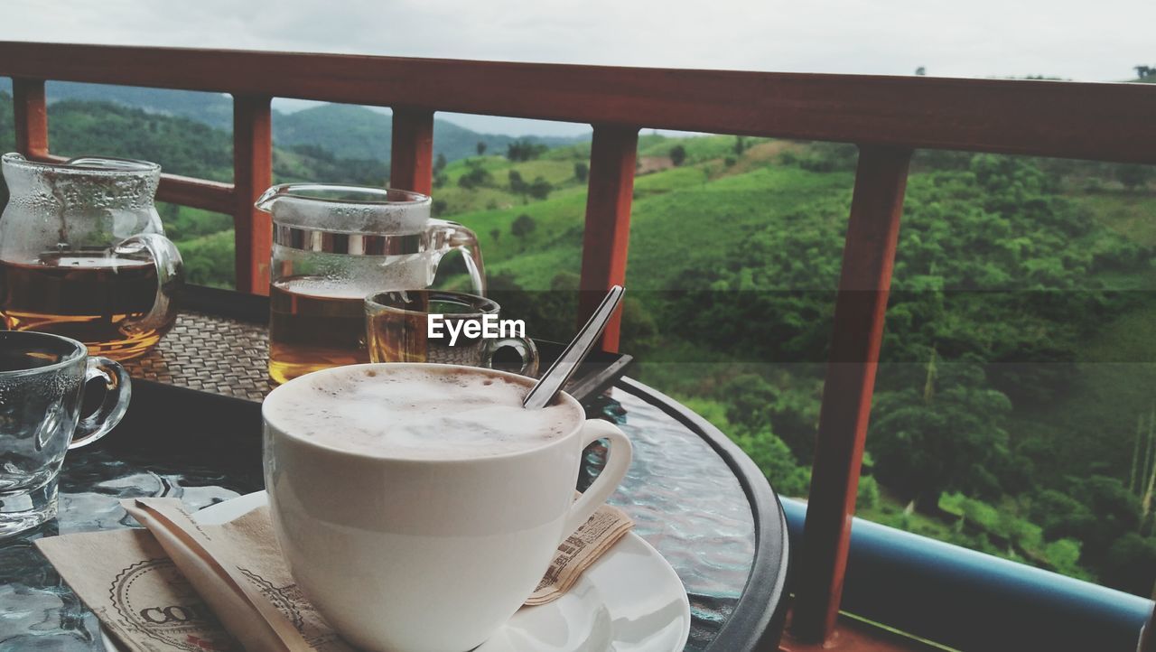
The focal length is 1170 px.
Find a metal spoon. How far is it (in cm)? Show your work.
Pixel: (573, 353)
Opposite edges: (531, 408), (622, 289)
Span in the image = sqrt((622 - 531)**2 + (408 - 289)**2) = 150 px
Real span ~ 5.8 cm
Distance = focal length * real span / span in the image = 1170 * 5.8 / 150 = 45.2 cm
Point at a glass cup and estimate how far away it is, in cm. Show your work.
Pixel: (449, 318)
Opposite edges: (366, 318), (536, 348)
Span in the image = sqrt((536 - 366)**2 + (348 - 318)**2) = 173 px
Real span ~ 8.7 cm
Distance = focal length * real span / span in the image = 1170 * 8.7 / 173 = 58.8 cm
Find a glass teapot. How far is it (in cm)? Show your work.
Pixel: (347, 265)
Opposite edges: (271, 325), (430, 202)
Span in the image = sqrt((430 - 271)**2 + (325 - 202)**2) = 201 px
Real span ~ 10.8 cm
Distance = focal length * real span / span in the image = 1170 * 10.8 / 201 = 62.9 cm
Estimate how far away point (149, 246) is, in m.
0.63
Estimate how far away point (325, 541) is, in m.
0.39
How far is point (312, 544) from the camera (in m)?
0.40
